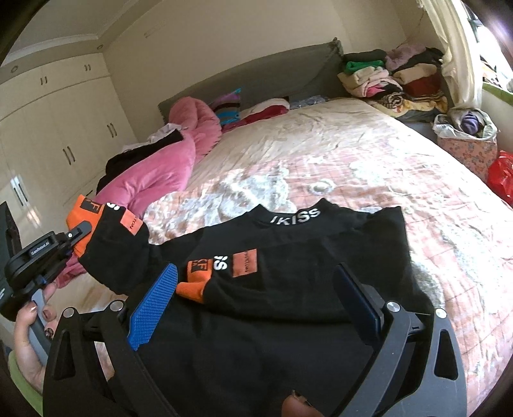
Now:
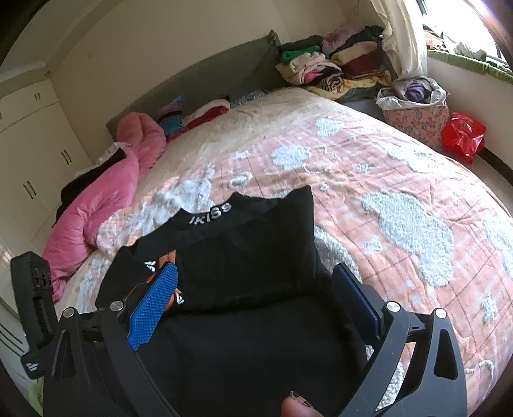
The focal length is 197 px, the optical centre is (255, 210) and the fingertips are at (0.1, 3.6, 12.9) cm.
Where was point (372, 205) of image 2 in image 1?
[449, 235]
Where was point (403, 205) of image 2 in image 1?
[472, 239]
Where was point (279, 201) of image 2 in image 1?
[369, 216]
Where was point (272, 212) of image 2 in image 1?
[366, 227]
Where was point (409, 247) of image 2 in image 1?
[476, 277]
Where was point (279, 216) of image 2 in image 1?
[374, 232]
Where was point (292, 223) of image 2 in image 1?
[390, 242]
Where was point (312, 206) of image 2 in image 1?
[404, 227]
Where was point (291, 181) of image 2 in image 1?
[376, 198]
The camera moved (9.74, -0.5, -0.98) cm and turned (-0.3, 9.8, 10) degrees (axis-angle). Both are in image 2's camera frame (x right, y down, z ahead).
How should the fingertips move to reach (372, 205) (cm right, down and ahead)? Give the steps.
In image 1: (449, 235)
Lens distortion: too large to triangulate
Estimated depth ≈ 24.4 cm
Right of the camera ≈ 16.7 cm
Down from the camera ≈ -0.8 cm
From the fingertips = (right, down, depth) - fingertips = (16.7, -0.8, 24.4) - (0.1, 3.6, 12.9) = (16.6, -4.4, 11.5) cm
Is that point where the fingertips would close? no
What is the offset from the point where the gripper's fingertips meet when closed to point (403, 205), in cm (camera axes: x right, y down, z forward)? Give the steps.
In image 1: (472, 239)
Lens distortion: too large to triangulate
Estimated depth ≈ 21.7 cm
Right of the camera ≈ 20.7 cm
Down from the camera ≈ -0.7 cm
From the fingertips = (right, down, depth) - fingertips = (20.7, -0.7, 21.7) - (0.1, 3.6, 12.9) = (20.6, -4.3, 8.8) cm
Is that point where the fingertips would close? no
